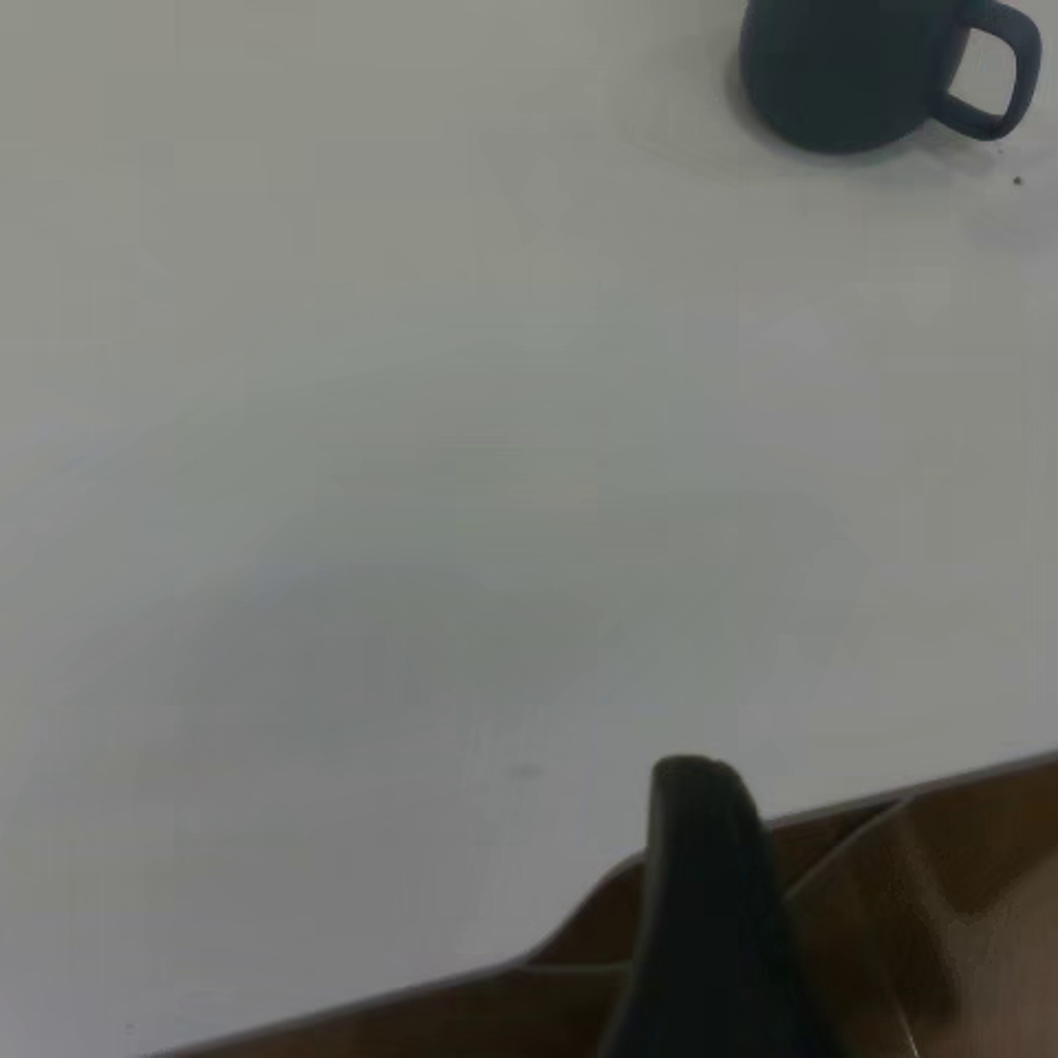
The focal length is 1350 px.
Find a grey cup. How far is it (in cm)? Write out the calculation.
Location: (862, 71)
Edges: (739, 78), (1039, 78)
Size in the image = 1039 − 739 = 300 px
Actual size ≈ 12.1 cm
Depth = focal length × actual size ÷ size in the image = 1350 × 12.1 ÷ 300 = 54.5 cm
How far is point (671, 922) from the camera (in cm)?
9.9
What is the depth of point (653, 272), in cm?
56.7
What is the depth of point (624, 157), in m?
0.59
